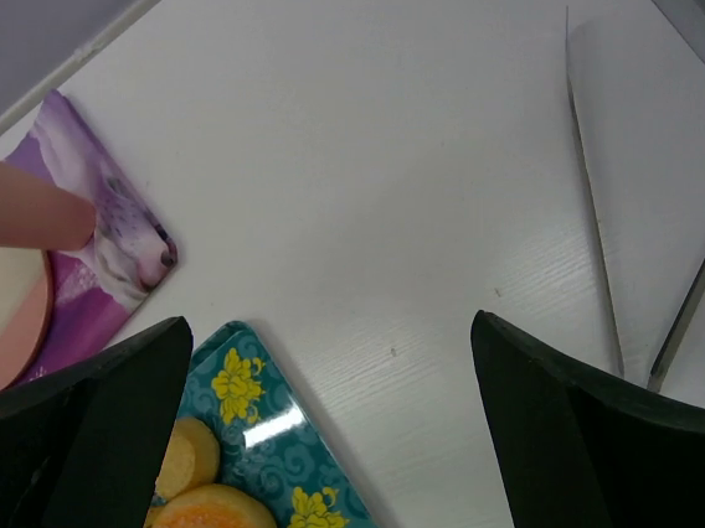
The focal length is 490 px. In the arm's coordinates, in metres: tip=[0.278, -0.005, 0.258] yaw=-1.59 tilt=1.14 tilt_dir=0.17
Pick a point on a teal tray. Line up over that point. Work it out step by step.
Teal tray: at (277, 459)
Going straight down, the gripper lands at: (467, 352)
Offset right in the image: about -0.158 m
Offset up in the image: about -0.081 m
Image right, in the arm's axes = (cos(yaw), sin(yaw)) = (cos(-1.59), sin(-1.59)) = (-0.019, -1.000)
Image up, in the arm's axes = (-sin(yaw), cos(yaw)) = (1.000, -0.019)
Move = offset right * image right + offset up * image up = -0.158 * (-0.019, -1.000) + (-0.081) * (1.000, -0.019) = (-0.078, 0.160) m
Target = tip + move = (0.278, -0.005) + (-0.078, 0.160) = (0.200, 0.155) m
Length of the move = sqrt((-0.078)^2 + 0.160^2) = 0.178 m
Lined up to begin with (within 0.02 m)? 0.178 >= 0.02, so no
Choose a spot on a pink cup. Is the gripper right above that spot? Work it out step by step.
Pink cup: at (1, 205)
Going straight down, the gripper lands at: (467, 352)
Offset right in the image: about -0.370 m
Offset up in the image: about 0.133 m
Image right, in the arm's axes = (cos(yaw), sin(yaw)) = (cos(-1.59), sin(-1.59)) = (-0.019, -1.000)
Image up, in the arm's axes = (-sin(yaw), cos(yaw)) = (1.000, -0.019)
Move = offset right * image right + offset up * image up = -0.370 * (-0.019, -1.000) + 0.133 * (1.000, -0.019) = (0.140, 0.367) m
Target = tip + move = (0.278, -0.005) + (0.140, 0.367) = (0.418, 0.362) m
Length of the move = sqrt(0.140^2 + 0.367^2) = 0.393 m
Lined up (within 0.02 m)? 0.393 >= 0.02, so no
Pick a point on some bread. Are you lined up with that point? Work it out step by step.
Bread: at (219, 517)
Going straight down, the gripper lands at: (467, 352)
Offset right in the image: about -0.182 m
Offset up in the image: about -0.118 m
Image right, in the arm's axes = (cos(yaw), sin(yaw)) = (cos(-1.59), sin(-1.59)) = (-0.019, -1.000)
Image up, in the arm's axes = (-sin(yaw), cos(yaw)) = (1.000, -0.019)
Move = offset right * image right + offset up * image up = -0.182 * (-0.019, -1.000) + (-0.118) * (1.000, -0.019) = (-0.115, 0.184) m
Target = tip + move = (0.278, -0.005) + (-0.115, 0.184) = (0.163, 0.179) m
Length of the move = sqrt((-0.115)^2 + 0.184^2) = 0.217 m
Lined up (within 0.02 m)? 0.217 >= 0.02, so no
